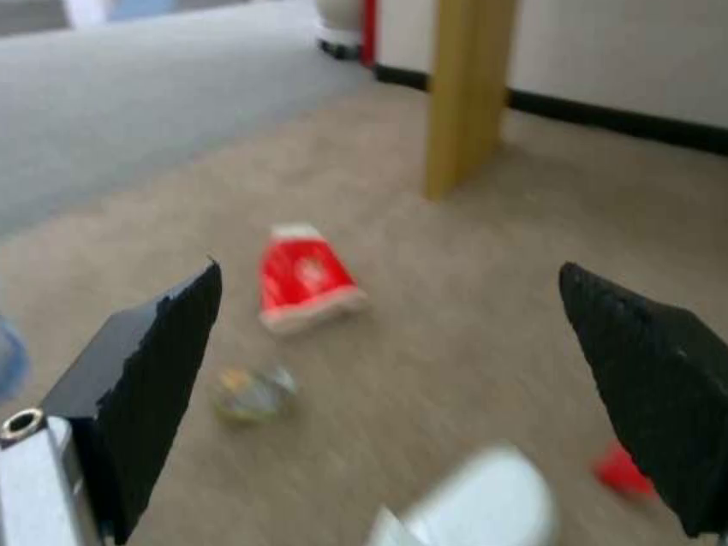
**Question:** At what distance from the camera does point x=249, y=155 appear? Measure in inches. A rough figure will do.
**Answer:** 42 inches or so.

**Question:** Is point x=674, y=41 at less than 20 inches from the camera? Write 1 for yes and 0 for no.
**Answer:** 0

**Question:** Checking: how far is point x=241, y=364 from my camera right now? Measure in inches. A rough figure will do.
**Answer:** Maybe 21 inches.

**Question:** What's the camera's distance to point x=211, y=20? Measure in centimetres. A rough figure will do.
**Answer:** Roughly 287 centimetres from the viewpoint.

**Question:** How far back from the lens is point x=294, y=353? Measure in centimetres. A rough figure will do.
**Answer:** It's about 54 centimetres away.

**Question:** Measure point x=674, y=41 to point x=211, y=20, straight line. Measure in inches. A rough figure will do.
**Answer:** Somewhere around 108 inches.

